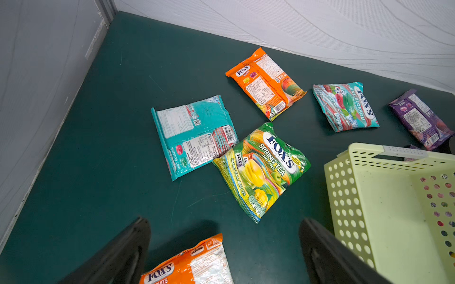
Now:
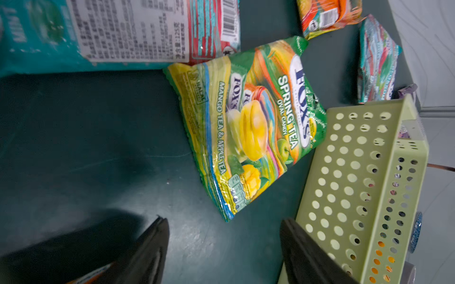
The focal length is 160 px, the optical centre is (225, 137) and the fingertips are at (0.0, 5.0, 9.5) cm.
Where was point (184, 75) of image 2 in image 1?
[218, 161]
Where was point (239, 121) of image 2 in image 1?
[245, 170]
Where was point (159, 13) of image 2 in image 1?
[207, 147]
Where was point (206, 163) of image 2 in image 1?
[236, 192]
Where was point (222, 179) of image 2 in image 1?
[245, 198]
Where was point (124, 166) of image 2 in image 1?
[206, 200]
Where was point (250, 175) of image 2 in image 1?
[259, 194]
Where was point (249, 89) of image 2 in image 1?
[245, 156]
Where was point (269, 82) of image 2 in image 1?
[254, 149]
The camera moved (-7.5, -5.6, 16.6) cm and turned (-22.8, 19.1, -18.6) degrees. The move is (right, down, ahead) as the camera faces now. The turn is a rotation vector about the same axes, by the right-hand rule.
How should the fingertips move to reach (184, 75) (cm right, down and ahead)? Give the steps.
Same point in image 1: (218, 161)
Lens distortion: small, but non-square pixels can throw off triangulation
Depth by eye: about 10.4 cm
Right of the camera: about -2.7 cm
Down from the camera: about -3.8 cm
Offset = (right, down, depth) - fingertips = (-2.7, -3.8, 10.4) - (0.0, 5.0, 9.5) = (-2.7, -8.8, 0.9) cm
Between the fingers? no
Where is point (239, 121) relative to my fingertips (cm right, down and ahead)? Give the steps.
Same point in image 1: (245, 170)
Lens distortion: small
Corrected for the turn = (245, 170) rotated by (22.8, -19.1, 18.6) degrees = (190, 102)
Disparity in x = 190 - 239 = -49 px
Pixels from centre = 190 - 225 = -35 px
Depth = (focal length * move right - pixels from centre * move ahead) / disparity = (160 * (-7.5) - (-35) * 16.6) / (-49) = (-1200 - (-581)) / (-49) = -619 / (-49) = 12.6 cm
Right of the camera = (x - centre x) * depth / focal length = (239 - 225) * 12.6 / 160 = 1.1 cm
Down from the camera = (y - centre y) * depth / focal length = (121 - 137) * 12.6 / 160 = -1.3 cm
Offset = (right, down, depth) - fingertips = (1.1, -1.3, 12.6) - (0.0, 5.0, 9.5) = (1.1, -6.3, 3.1) cm
Between the fingers? no
